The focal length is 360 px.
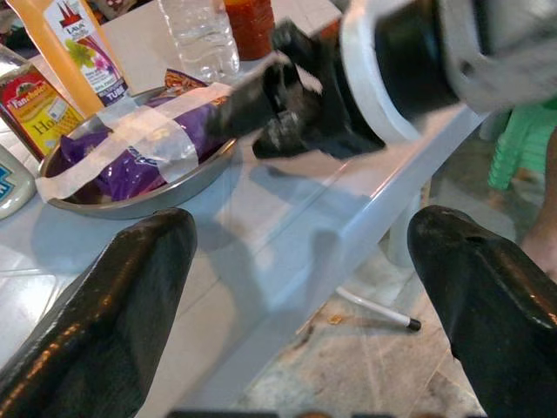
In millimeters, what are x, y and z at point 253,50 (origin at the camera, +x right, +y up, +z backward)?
(-33, 187, -416)

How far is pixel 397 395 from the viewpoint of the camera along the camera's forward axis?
2.592ft

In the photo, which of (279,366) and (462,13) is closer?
(462,13)

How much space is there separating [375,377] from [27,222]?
797 mm

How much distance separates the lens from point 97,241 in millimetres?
246

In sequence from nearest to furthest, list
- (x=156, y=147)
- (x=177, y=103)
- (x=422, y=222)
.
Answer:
(x=422, y=222), (x=156, y=147), (x=177, y=103)

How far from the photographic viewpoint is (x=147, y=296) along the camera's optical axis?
68mm

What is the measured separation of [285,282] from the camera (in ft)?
0.627

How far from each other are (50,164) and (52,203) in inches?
2.29

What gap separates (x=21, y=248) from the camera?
260 millimetres

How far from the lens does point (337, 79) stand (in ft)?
0.472

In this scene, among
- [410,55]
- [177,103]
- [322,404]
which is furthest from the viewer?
[322,404]

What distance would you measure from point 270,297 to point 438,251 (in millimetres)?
117

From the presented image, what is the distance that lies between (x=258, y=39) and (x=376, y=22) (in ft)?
1.003

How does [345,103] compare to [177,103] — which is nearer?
[345,103]

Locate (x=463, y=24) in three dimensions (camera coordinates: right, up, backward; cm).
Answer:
(6.1, 6.1, -11.5)

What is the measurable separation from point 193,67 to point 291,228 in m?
0.256

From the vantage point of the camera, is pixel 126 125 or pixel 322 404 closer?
pixel 126 125

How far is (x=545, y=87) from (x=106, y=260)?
143 millimetres

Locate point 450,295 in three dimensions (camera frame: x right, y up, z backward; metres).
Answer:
(0.039, -0.020, -0.079)

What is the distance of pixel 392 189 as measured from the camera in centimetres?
23.0

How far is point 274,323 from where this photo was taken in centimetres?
18.2

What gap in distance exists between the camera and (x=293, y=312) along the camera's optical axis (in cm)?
18.8
